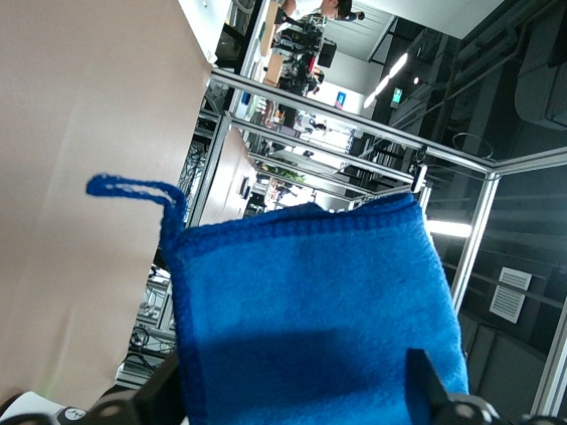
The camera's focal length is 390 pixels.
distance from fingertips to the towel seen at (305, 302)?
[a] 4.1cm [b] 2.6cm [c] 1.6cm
[a] 4.1cm
